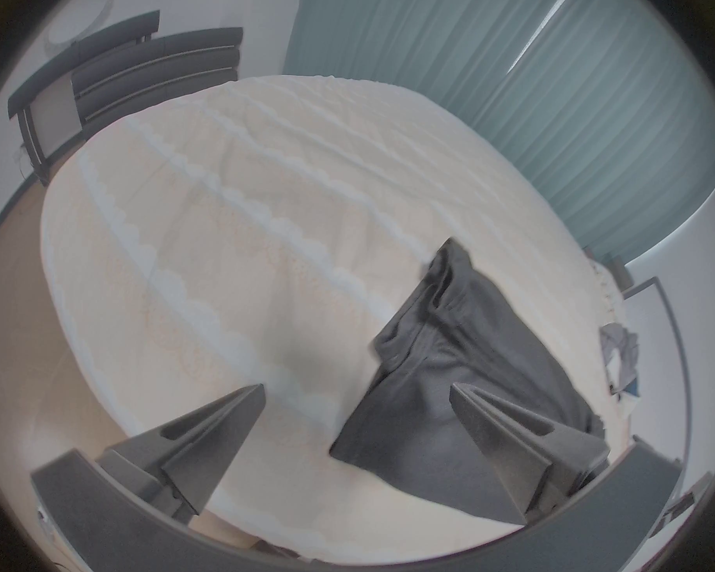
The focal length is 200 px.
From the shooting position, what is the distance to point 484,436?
0.197 ft

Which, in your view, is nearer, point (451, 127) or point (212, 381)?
point (212, 381)

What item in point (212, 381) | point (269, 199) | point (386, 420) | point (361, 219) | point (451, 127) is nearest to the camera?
point (212, 381)

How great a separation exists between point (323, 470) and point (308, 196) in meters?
0.196

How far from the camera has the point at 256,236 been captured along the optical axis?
128 millimetres

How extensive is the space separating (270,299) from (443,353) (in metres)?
0.130

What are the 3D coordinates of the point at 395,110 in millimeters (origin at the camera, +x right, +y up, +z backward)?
(96, 441, -408)

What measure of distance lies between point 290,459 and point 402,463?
0.232ft

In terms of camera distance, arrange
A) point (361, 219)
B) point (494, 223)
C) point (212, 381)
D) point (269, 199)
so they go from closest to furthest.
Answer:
point (212, 381) → point (269, 199) → point (361, 219) → point (494, 223)

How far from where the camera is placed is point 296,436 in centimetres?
9.0

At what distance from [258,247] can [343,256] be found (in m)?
0.060

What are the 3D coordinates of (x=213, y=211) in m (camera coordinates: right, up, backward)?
(-0.103, 0.054, -0.122)

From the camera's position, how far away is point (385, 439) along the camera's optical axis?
105mm

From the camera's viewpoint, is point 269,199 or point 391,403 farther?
point 269,199

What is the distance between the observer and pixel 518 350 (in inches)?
6.97

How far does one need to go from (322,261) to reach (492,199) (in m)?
0.400

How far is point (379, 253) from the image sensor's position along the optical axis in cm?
16.6

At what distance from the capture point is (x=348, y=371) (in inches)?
4.58

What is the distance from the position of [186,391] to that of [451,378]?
174 millimetres

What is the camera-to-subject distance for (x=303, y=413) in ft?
0.315

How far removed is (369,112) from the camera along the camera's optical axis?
32.8cm

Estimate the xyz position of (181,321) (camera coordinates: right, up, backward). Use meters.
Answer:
(-0.097, -0.019, -0.089)

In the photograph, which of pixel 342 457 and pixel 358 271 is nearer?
pixel 342 457
